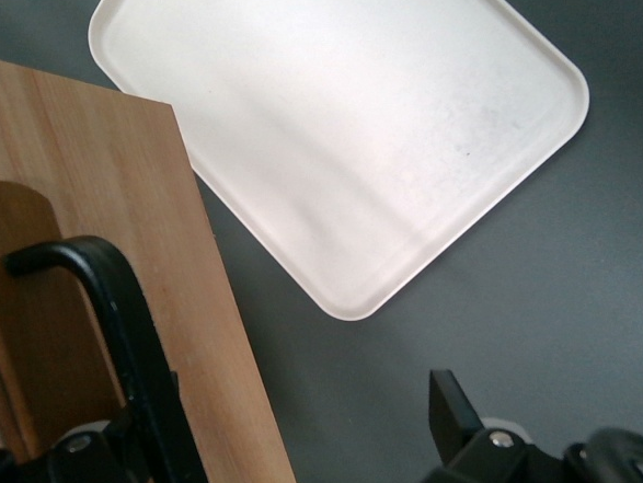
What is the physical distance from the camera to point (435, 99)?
1.068ft

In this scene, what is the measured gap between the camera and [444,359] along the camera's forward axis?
14.38 inches

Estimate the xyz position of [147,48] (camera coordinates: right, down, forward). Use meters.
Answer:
(-0.165, -0.183, 0.395)

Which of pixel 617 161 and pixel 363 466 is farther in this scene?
pixel 363 466

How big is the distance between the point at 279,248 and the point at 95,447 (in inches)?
11.59

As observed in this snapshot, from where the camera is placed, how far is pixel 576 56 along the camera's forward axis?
11.51 inches

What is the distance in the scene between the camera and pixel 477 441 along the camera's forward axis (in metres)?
0.10

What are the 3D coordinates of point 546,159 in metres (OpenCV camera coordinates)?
(0.165, -0.060, 0.305)

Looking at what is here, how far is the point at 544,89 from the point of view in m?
0.30

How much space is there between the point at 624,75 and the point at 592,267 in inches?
5.48

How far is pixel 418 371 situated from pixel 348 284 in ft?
0.33

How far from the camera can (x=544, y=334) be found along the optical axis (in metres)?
0.34

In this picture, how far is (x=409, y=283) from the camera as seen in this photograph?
36.3cm

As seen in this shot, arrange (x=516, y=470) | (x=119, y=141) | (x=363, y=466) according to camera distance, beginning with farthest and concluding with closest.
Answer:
(x=363, y=466) > (x=119, y=141) > (x=516, y=470)

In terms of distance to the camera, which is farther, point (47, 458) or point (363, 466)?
point (363, 466)

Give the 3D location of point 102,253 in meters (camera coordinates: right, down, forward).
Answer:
(-0.059, 0.003, 0.115)

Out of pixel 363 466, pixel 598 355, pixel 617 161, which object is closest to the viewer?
pixel 617 161

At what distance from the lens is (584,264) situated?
0.32 metres

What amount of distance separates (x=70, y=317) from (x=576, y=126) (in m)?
0.32

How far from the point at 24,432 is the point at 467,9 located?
1.149ft

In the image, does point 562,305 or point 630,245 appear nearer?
point 630,245

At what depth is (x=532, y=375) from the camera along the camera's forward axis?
0.34 meters

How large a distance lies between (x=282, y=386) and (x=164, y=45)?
1.132ft
